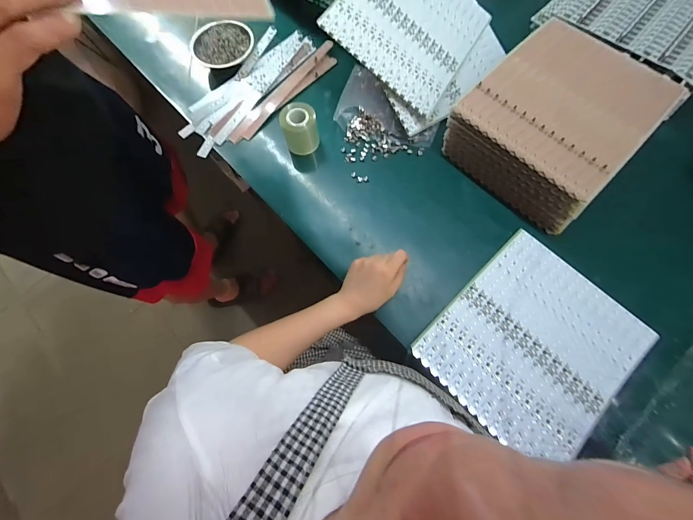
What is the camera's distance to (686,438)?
404mm

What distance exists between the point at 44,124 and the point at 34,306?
117.0 centimetres

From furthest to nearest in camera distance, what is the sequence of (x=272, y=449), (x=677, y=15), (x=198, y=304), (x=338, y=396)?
1. (x=198, y=304)
2. (x=677, y=15)
3. (x=338, y=396)
4. (x=272, y=449)

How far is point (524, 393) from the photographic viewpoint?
1.383 ft

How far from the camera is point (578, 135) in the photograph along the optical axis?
43.0cm

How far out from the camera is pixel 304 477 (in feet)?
0.562

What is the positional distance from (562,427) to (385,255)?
0.340 meters

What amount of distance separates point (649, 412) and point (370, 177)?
1.790 ft

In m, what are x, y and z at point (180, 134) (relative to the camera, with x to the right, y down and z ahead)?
(-0.319, -0.242, 0.567)

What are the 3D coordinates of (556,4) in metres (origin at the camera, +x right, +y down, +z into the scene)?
(0.403, -0.490, 0.564)

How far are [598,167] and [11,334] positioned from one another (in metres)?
1.787

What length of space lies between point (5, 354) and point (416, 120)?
1610 millimetres

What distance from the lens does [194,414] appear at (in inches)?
6.92

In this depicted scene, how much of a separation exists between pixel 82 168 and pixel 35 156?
61 millimetres

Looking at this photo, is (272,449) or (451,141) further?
(451,141)

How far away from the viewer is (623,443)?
0.406 meters

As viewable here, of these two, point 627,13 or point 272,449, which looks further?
point 627,13

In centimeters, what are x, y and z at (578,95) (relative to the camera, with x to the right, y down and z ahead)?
(36.1, -25.6, 45.7)

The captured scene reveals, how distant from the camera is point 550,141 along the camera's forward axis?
1.449ft

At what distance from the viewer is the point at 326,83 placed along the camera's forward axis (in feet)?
1.990

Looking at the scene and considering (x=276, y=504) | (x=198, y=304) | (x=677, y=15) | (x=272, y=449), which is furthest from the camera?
(x=198, y=304)

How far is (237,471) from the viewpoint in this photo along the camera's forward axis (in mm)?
156

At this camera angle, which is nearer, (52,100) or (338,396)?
(338,396)
